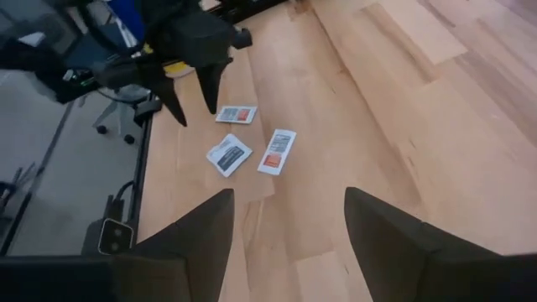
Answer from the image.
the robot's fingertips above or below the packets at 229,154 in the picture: below
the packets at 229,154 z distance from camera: 37.2 cm
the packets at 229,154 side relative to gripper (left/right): left
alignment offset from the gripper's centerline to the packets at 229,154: 6.1 cm to the left and 7.8 cm down
